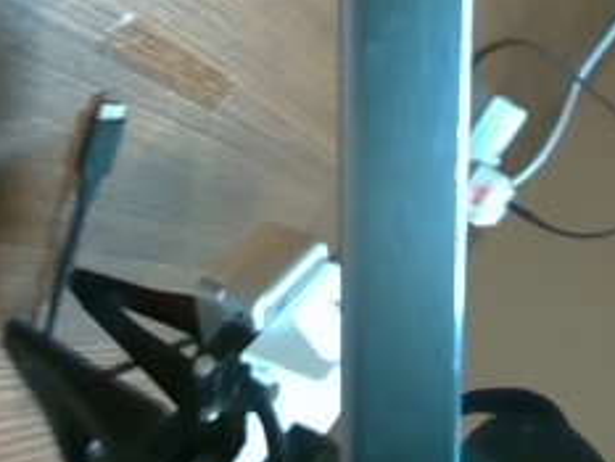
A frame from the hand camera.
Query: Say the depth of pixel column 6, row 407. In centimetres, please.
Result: 38.6
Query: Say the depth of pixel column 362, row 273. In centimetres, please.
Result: 6.3
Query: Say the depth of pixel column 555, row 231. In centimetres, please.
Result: 102.8
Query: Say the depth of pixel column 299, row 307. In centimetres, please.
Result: 26.7
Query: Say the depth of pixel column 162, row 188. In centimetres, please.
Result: 37.0
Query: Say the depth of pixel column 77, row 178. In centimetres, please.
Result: 32.0
